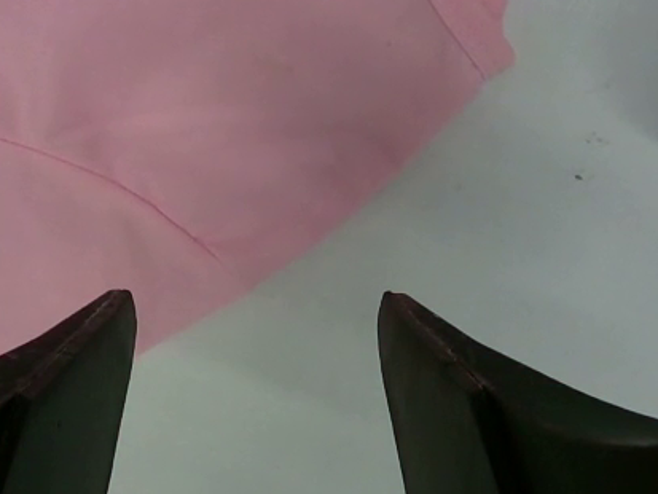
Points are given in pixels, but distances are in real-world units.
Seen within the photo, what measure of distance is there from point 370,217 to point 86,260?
0.391ft

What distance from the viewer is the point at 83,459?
105mm

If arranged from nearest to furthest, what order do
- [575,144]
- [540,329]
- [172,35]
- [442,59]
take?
1. [172,35]
2. [442,59]
3. [575,144]
4. [540,329]

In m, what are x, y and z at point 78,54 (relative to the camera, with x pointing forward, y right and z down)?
(0.217, -0.091, -0.070)

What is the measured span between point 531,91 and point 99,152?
17.2 cm

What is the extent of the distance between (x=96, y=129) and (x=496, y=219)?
0.17m

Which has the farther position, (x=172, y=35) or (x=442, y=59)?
(x=442, y=59)

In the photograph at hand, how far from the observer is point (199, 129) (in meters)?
0.24

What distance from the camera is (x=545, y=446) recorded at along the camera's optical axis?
0.212ft

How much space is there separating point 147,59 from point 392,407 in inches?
6.15

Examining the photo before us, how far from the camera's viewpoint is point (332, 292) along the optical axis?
278 mm

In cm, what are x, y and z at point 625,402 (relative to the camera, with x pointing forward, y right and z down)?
(33.4, 14.6, 7.7)

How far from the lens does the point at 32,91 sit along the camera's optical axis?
0.22m

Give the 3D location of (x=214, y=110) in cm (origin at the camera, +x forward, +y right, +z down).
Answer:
(23.6, -4.4, -5.2)

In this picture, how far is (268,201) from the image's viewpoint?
255mm

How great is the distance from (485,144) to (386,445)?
15.4 centimetres

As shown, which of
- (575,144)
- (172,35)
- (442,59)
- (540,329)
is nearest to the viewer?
(172,35)

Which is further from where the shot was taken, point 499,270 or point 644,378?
point 644,378

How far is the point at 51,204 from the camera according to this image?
238 mm

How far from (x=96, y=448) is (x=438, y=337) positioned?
6.6cm

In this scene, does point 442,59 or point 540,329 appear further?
point 540,329

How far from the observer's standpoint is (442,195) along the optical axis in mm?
268

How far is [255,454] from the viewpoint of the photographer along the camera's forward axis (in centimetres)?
30.7
